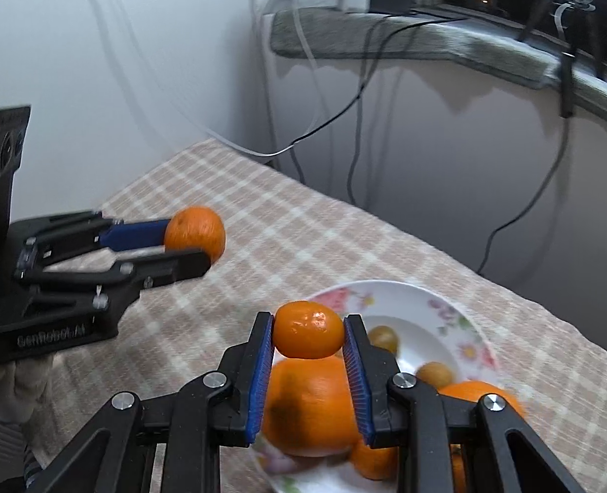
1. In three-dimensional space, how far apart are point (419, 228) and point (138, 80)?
50.9 centimeters
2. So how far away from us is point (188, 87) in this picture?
42.2 centimeters
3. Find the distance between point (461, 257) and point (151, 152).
53.5 centimeters
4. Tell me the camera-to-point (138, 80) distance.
35.2 centimeters
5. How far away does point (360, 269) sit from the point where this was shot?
28.2 centimeters
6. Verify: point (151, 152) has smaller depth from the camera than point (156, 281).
Nope
